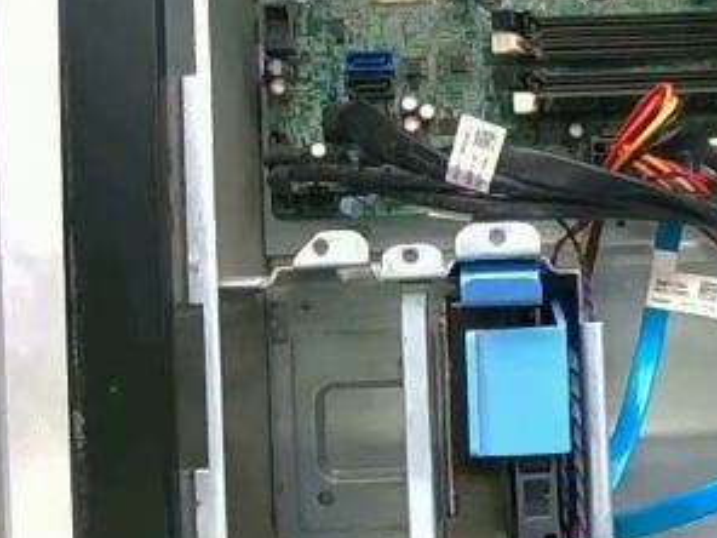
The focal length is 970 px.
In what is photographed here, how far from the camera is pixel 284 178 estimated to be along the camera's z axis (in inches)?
12.47

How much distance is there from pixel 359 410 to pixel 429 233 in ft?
0.228

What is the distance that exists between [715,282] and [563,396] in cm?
11.4

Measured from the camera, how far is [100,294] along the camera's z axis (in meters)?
0.190

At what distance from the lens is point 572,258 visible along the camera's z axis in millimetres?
287

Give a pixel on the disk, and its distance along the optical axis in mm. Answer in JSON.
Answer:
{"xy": [514, 379], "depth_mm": 198}

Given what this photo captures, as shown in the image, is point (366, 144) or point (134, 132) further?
point (366, 144)

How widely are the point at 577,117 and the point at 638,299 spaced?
71mm

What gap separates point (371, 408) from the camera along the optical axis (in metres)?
0.357

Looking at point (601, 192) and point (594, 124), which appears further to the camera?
point (594, 124)

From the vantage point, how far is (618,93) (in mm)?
312

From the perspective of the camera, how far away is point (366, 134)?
28.8 cm

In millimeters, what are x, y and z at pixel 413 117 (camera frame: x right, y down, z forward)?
(20, -53, 337)

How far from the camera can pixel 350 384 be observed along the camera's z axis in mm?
358

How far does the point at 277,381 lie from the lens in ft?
1.185

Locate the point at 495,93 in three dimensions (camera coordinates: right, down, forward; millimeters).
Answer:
(49, -62, 337)

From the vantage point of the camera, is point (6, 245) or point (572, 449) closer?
point (572, 449)

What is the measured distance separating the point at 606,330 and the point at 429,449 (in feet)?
0.538
